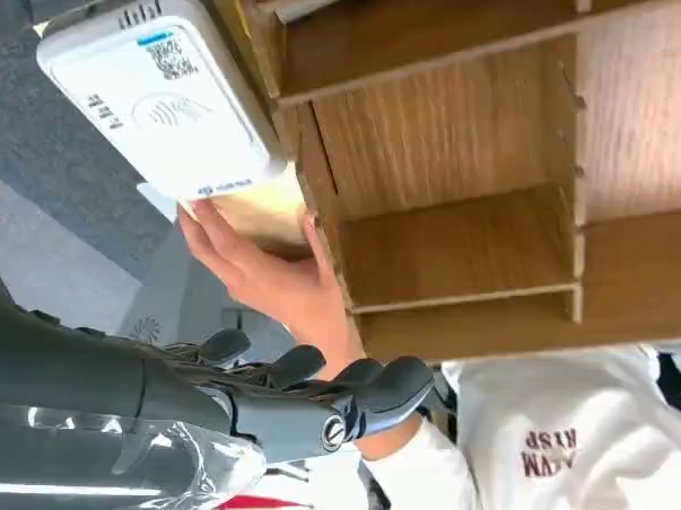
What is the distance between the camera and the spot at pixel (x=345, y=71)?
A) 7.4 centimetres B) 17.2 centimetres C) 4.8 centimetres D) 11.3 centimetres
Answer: B
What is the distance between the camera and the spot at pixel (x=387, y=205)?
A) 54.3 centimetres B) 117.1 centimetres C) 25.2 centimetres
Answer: C
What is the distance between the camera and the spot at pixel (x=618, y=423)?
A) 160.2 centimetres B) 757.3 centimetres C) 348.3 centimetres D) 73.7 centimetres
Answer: D
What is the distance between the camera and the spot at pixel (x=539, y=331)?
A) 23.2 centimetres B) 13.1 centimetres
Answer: A
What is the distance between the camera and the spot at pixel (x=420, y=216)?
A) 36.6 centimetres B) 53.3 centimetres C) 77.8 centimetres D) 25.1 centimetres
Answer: D
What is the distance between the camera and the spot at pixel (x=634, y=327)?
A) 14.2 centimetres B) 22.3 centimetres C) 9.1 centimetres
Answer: B
